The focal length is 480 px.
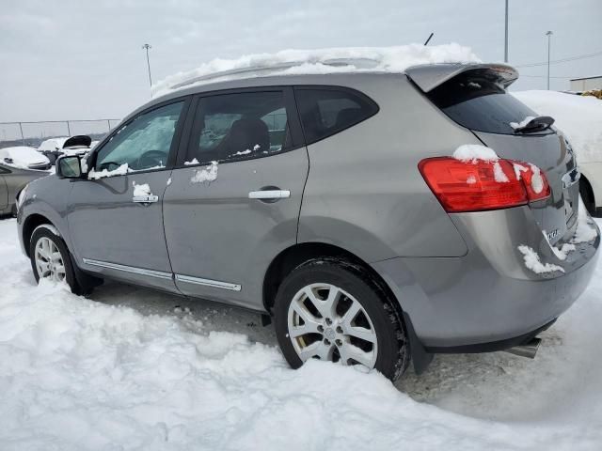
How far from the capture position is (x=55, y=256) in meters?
4.35

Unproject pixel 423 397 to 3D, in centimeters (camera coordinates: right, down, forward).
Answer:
(67, 94, 263)

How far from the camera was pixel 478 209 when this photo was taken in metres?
2.11

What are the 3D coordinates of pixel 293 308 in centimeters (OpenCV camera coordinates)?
(-4, 47, 271)

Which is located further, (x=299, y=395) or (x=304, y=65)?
(x=304, y=65)

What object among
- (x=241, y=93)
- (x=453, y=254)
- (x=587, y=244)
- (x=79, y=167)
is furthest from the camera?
(x=79, y=167)

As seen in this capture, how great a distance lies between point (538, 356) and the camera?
295cm

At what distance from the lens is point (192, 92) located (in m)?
3.30

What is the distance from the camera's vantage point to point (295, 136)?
105 inches

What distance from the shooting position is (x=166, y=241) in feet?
10.7

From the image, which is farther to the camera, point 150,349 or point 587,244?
point 150,349

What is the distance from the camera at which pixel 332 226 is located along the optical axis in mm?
2443

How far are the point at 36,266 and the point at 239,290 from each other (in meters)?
2.66

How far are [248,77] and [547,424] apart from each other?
2492mm

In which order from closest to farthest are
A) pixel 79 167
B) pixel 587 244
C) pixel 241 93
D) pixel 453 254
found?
pixel 453 254, pixel 587 244, pixel 241 93, pixel 79 167

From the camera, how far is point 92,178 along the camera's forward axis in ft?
12.6

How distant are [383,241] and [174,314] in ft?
7.37

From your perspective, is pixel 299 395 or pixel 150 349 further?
pixel 150 349

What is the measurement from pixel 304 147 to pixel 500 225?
3.56 feet

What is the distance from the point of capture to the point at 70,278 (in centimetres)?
426

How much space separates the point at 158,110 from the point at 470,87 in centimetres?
218

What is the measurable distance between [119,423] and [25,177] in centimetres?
890

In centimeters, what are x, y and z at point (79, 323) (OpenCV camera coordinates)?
(-161, 71, 351)
